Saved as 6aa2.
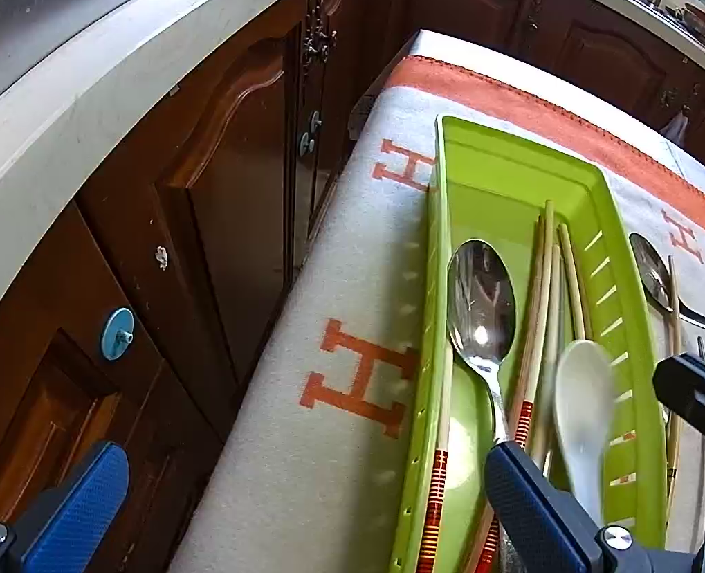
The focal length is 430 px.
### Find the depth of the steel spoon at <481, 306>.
20 cm.

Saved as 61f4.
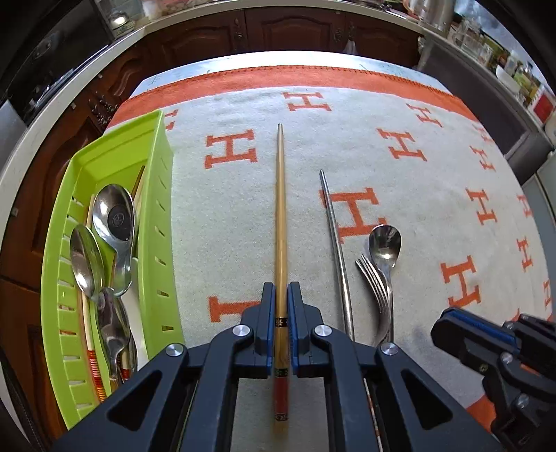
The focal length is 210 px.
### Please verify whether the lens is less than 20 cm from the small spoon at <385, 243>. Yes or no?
Yes.

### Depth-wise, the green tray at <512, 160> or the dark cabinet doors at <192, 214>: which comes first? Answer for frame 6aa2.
The green tray.

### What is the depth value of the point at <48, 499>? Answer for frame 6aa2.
6 cm.

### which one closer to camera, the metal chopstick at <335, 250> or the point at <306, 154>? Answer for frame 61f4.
The metal chopstick at <335, 250>.

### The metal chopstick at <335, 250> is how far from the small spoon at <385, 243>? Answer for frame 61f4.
4 cm.

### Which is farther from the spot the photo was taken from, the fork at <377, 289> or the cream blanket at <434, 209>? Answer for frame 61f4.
The cream blanket.

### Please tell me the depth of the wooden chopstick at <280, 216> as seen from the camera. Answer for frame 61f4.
15 cm.

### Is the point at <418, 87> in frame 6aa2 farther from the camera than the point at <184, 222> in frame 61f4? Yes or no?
Yes.

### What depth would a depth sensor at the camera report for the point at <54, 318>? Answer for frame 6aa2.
18 cm.

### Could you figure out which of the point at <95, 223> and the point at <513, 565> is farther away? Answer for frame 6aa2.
The point at <95, 223>.

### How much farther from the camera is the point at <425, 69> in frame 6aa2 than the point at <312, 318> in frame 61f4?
27 cm.

